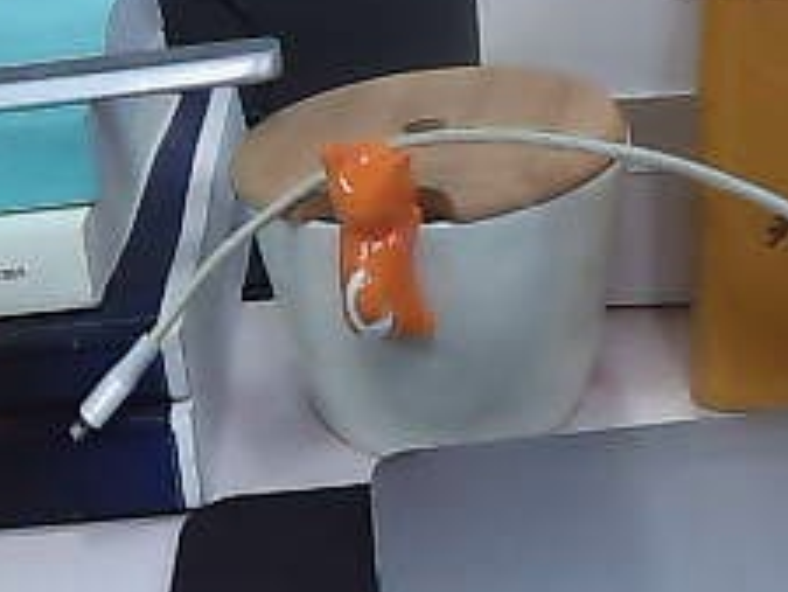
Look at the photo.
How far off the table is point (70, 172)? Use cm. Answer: 8.0 cm
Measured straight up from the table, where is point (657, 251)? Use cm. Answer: 2.2 cm
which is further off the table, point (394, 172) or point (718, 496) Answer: point (394, 172)
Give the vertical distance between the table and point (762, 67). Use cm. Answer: 9.4 cm
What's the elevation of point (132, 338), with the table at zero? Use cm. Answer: 4.3 cm
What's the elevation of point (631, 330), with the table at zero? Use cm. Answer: 0.0 cm
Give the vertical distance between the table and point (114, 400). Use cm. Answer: 3.7 cm
